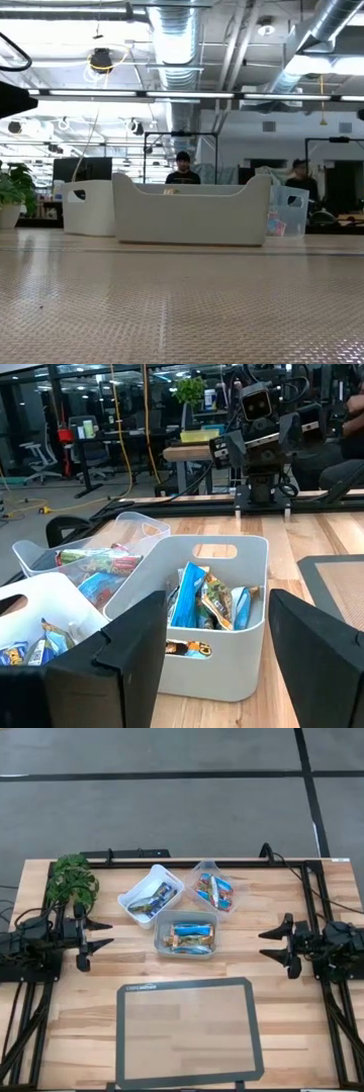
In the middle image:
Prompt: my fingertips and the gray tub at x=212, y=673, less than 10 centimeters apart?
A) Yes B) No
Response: B

